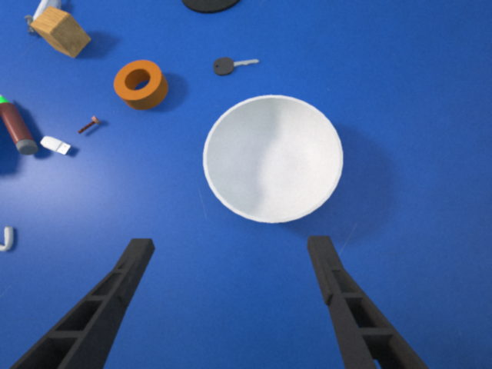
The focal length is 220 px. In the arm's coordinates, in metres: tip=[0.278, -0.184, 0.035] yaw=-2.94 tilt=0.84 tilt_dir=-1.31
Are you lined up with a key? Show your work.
Key: pixel (229, 65)
Going straight down, the gripper lands at: (246, 246)
Gap right in the image ≈ -0.017 m
Gap up in the image ≈ 0.220 m
Image right, in the arm's axes = (cos(yaw), sin(yaw)) = (cos(-2.94), sin(-2.94)) = (-0.980, -0.200)
Image up, in the arm's axes = (-sin(yaw), cos(yaw)) = (0.200, -0.980)
Move = gap right · image right + gap up · image up = -0.017 · (-0.980, -0.200) + 0.220 · (0.200, -0.980) = (0.061, -0.212) m
Goal = tip + move = (0.278, -0.184) + (0.061, -0.212) = (0.339, -0.396) m
Distance to move = √(0.061² + (-0.212)²) = 0.221 m
Lined up (within 0.02 m)? 0.221 ≥ 0.02, so no
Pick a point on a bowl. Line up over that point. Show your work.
Bowl: pixel (273, 158)
Going straight down, the gripper lands at: (246, 246)
Gap right in the image ≈ 0.031 m
Gap up in the image ≈ 0.090 m
Image right, in the arm's axes = (cos(yaw), sin(yaw)) = (cos(-2.94), sin(-2.94)) = (-0.980, -0.200)
Image up, in the arm's axes = (-sin(yaw), cos(yaw)) = (0.200, -0.980)
Move = gap right · image right + gap up · image up = 0.031 · (-0.980, -0.200) + 0.090 · (0.200, -0.980) = (-0.012, -0.094) m
Goal = tip + move = (0.278, -0.184) + (-0.012, -0.094) = (0.266, -0.278) m
Distance to move = √((-0.012)² + (-0.094)²) = 0.095 m
Lined up already (within 0.02 m)? 0.095 ≥ 0.02, so no
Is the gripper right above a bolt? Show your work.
Bolt: pixel (89, 124)
Going straight down, the gripper lands at: (246, 246)
Gap right in the image ≈ -0.186 m
Gap up in the image ≈ 0.143 m
Image right, in the arm's axes = (cos(yaw), sin(yaw)) = (cos(-2.94), sin(-2.94)) = (-0.980, -0.200)
Image up, in the arm's axes = (-sin(yaw), cos(yaw)) = (0.200, -0.980)
Move = gap right · image right + gap up · image up = -0.186 · (-0.980, -0.200) + 0.143 · (0.200, -0.980) = (0.211, -0.103) m
Goal = tip + move = (0.278, -0.184) + (0.211, -0.103) = (0.489, -0.287) m
Distance to move = √(0.211² + (-0.103)²) = 0.235 m
Lined up (within 0.02 m)? 0.235 ≥ 0.02, so no
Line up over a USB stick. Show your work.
USB stick: pixel (56, 145)
Going straight down, the gripper lands at: (246, 246)
Gap right in the image ≈ -0.220 m
Gap up in the image ≈ 0.116 m
Image right, in the arm's axes = (cos(yaw), sin(yaw)) = (cos(-2.94), sin(-2.94)) = (-0.980, -0.200)
Image up, in the arm's axes = (-sin(yaw), cos(yaw)) = (0.200, -0.980)
Move = gap right · image right + gap up · image up = -0.220 · (-0.980, -0.200) + 0.116 · (0.200, -0.980) = (0.239, -0.070) m
Goal = tip + move = (0.278, -0.184) + (0.239, -0.070) = (0.517, -0.254) m
Distance to move = √(0.239² + (-0.070)²) = 0.249 m
Lined up already (within 0.02 m)? 0.249 ≥ 0.02, so no
